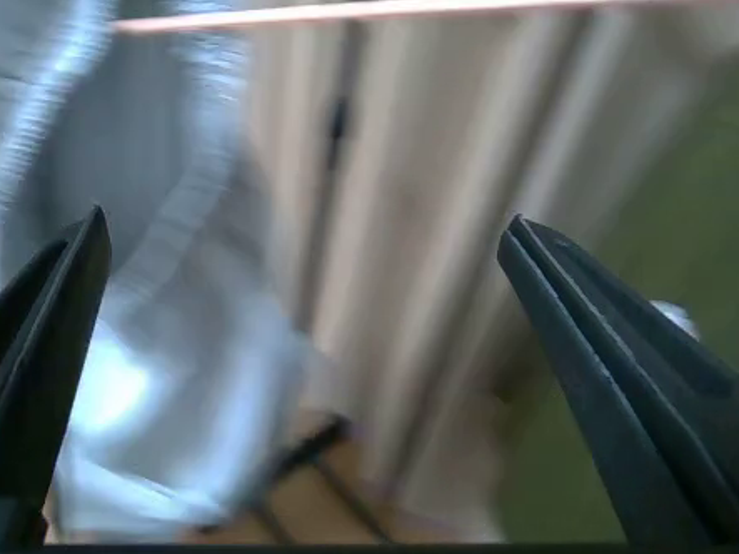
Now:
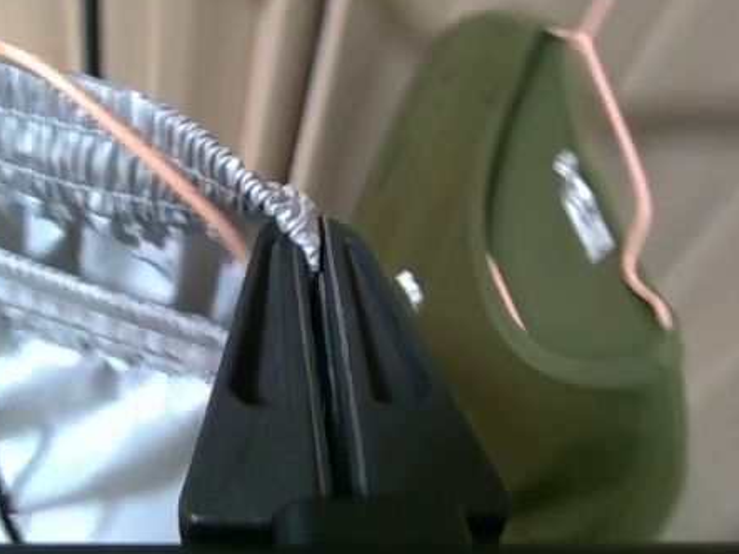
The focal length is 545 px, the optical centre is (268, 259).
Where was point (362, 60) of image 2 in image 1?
[631, 85]
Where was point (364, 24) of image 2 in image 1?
[640, 47]
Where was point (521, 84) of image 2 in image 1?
out of view
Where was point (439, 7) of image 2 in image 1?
out of view
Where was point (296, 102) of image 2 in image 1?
[543, 125]
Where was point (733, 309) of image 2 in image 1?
out of view
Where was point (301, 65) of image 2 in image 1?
[555, 88]
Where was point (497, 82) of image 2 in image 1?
out of view
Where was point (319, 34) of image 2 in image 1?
[584, 57]
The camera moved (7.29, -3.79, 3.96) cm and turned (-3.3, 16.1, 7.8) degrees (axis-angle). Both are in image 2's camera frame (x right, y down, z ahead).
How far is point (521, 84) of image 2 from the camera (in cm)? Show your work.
Match in image 1: out of view, so can't triangulate
Depth ≈ 33.4 cm
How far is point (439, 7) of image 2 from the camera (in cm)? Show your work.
Match in image 1: out of view, so can't triangulate
Depth ≈ 49.4 cm
